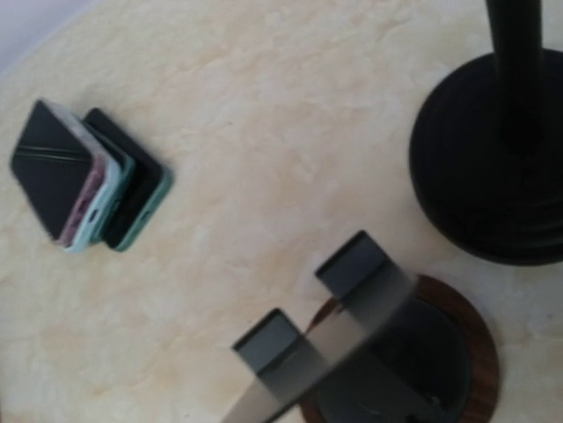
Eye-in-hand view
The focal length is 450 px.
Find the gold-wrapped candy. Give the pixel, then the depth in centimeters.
I can't see the gold-wrapped candy here.

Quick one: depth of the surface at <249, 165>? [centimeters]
28.2 centimetres

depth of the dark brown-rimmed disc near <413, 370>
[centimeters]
18.5 centimetres

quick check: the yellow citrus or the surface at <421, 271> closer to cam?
I can't tell, because I don't see any yellow citrus.

